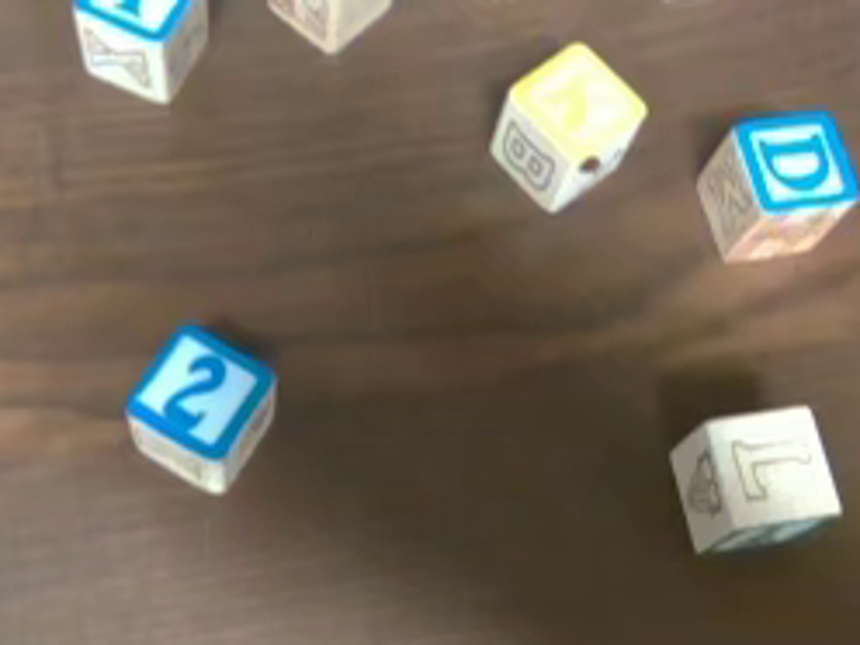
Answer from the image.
> Determine if the pale-sided cube seen at (761, 494) sits right or left of the yellow-faced cube seen at (573, 112) in the picture.
(a) left
(b) right
(b)
> If the pale-sided cube seen at (761, 494) is your reference, is the yellow-faced cube seen at (573, 112) up or down in this image?
(a) up
(b) down
(a)
> Is a finger opening of 5.3 cm too small for the pale-sided cube seen at (761, 494)?
(a) No
(b) Yes
(a)
